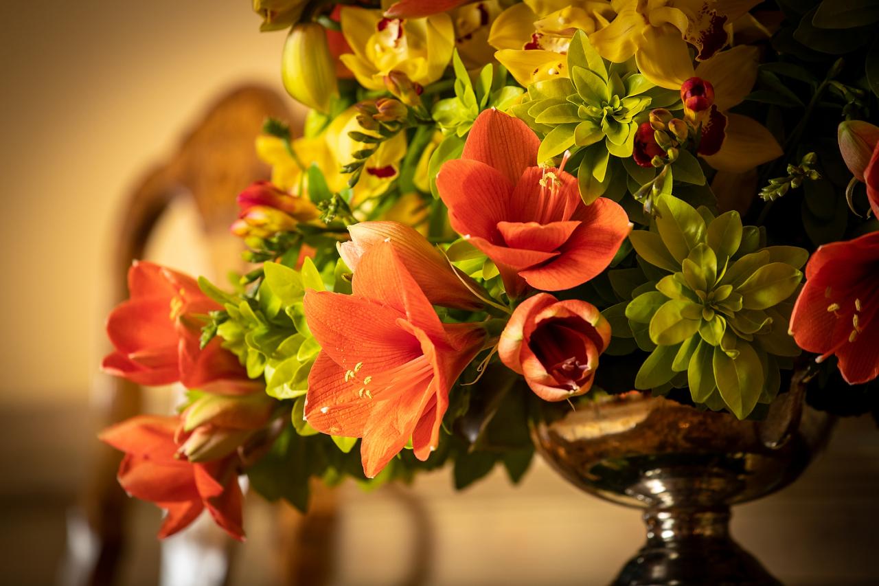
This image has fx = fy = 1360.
Q: What's the overall length of the orange amaryllis flower near (384, 361)?
1: 6 centimetres
2: 12 centimetres
3: 1 centimetre
4: 3 centimetres
A: 2
